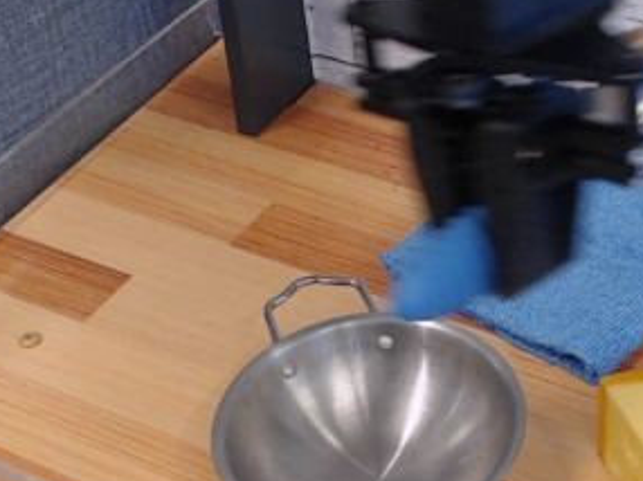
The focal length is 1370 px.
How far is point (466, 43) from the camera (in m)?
0.331
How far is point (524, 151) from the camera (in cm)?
33.2
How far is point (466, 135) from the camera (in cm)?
35.6
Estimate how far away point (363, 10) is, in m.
0.367
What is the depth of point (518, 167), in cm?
33.4
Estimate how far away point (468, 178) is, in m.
0.364
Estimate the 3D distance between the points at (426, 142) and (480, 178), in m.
0.020
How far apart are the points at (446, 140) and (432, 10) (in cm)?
3.5
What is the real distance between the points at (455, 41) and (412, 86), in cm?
2.6
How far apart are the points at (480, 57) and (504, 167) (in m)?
0.027
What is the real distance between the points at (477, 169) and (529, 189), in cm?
3.4
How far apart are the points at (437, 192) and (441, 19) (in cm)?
4.8
